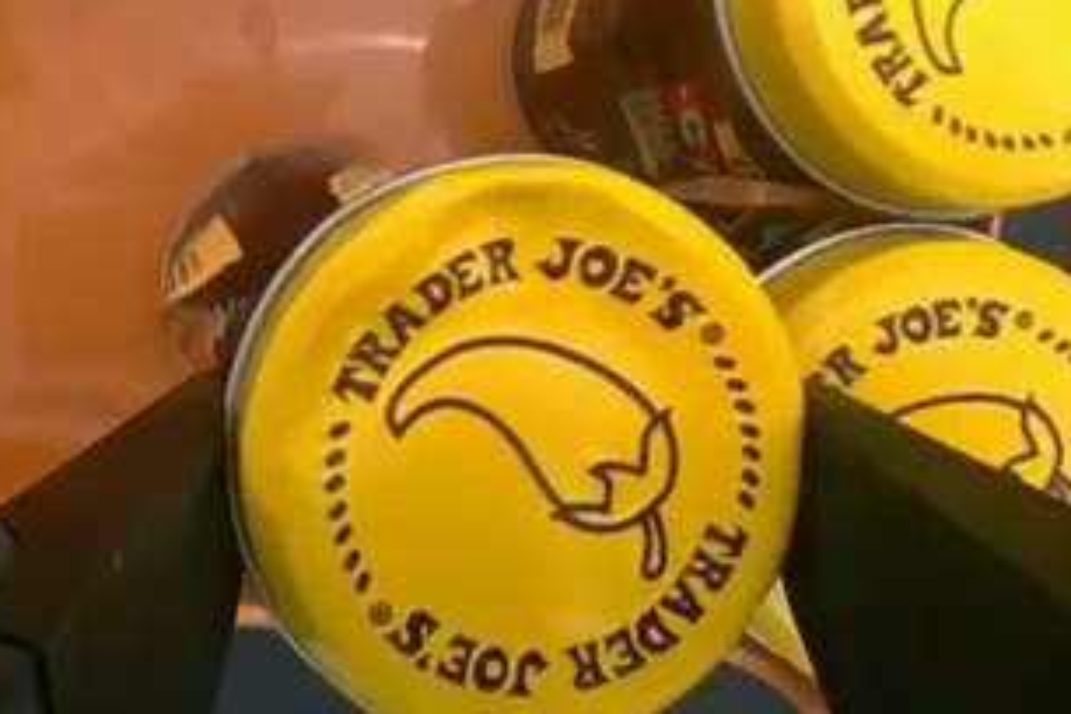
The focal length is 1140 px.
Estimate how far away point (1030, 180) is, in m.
0.11
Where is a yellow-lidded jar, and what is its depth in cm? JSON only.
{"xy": [946, 327], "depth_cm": 10.9}
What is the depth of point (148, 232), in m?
0.20
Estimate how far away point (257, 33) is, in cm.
20.5
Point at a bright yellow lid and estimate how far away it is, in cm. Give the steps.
Pixel: (519, 442)
Edge pixels: (236, 456), (796, 456)
Span in the image = 796 − 236 = 560 px
True span ≈ 4.6 cm
Distance from the camera = focal length × true span / span in the image = 1140 × 4.6 / 560 = 9.4 cm
